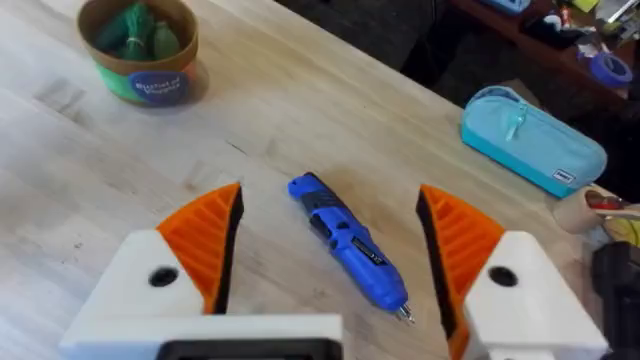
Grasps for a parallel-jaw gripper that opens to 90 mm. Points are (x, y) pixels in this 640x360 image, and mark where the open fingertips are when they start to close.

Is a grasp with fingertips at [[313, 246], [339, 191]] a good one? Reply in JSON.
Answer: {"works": true}

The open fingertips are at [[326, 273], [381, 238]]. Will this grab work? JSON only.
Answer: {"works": true}

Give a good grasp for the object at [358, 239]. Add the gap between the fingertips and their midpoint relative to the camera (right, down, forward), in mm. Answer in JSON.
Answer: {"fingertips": [[335, 273], [353, 211]], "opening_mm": 86, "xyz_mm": [26, 83, 458]}

